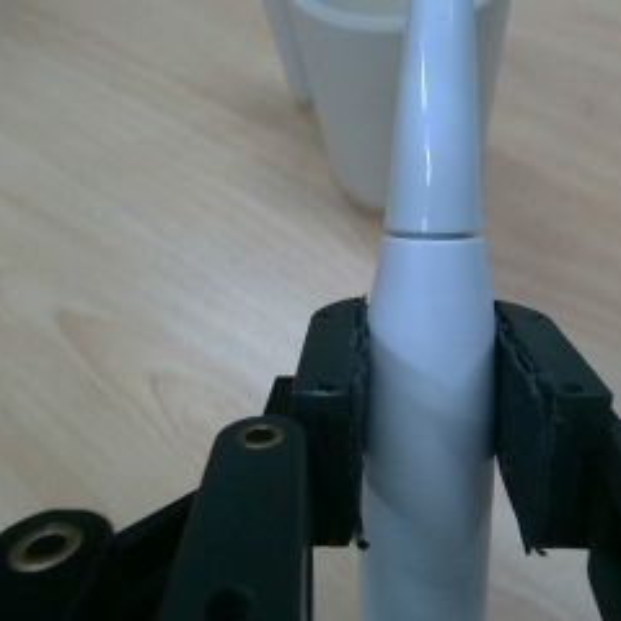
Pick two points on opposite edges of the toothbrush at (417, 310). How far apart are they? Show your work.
True size ≈ 2.0 cm
Edge pixels: (368, 309), (492, 312)
Size in pixels = √((492 - 368)² + (312 - 309)²) = 124 px
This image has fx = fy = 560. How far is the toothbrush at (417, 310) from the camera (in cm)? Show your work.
Distance from the camera = focal length · true size / size in pixels = 560 · 2.0 / 124 = 9.0 cm
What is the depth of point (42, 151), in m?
0.290
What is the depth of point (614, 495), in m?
0.067
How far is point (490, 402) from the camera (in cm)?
9.1
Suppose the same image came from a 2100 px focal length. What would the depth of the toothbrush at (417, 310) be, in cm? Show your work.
Distance from the camera = focal length · true size / size in pixels = 2100 · 2.0 / 124 = 33.9 cm
